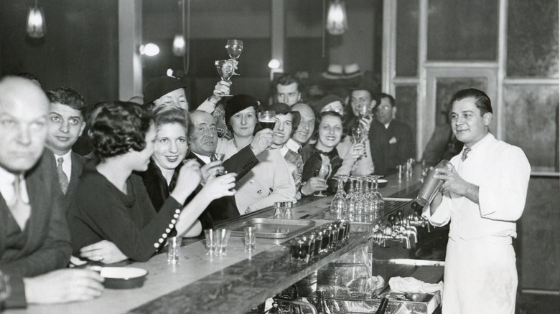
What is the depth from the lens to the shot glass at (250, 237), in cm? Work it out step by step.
Edge pixels: (250, 226), (249, 251)
True size across the view: about 10.6 cm
Apparent size = sqrt((250 - 249)^2 + (251 - 226)^2) = 25 px
Focal length: about 720 px
Depth = focal length * true size / apparent size = 720 * 10.6 / 25 = 305.3 cm
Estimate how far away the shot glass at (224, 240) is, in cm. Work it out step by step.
Edge pixels: (226, 228), (220, 255)
True size across the view: about 10.8 cm
Apparent size = sqrt((226 - 220)^2 + (255 - 228)^2) = 28 px
Depth = focal length * true size / apparent size = 720 * 10.8 / 28 = 277.7 cm
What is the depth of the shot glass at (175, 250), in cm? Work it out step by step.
Edge pixels: (175, 236), (172, 263)
True size across the view: about 10.4 cm
Apparent size = sqrt((175 - 172)^2 + (263 - 236)^2) = 27 px
Depth = focal length * true size / apparent size = 720 * 10.4 / 27 = 277.3 cm
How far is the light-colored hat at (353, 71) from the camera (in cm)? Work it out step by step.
Edge pixels: (343, 72), (360, 68)
True size across the view: about 28.1 cm
Apparent size = sqrt((360 - 343)^2 + (72 - 68)^2) = 17 px
Depth = focal length * true size / apparent size = 720 * 28.1 / 17 = 1190.1 cm
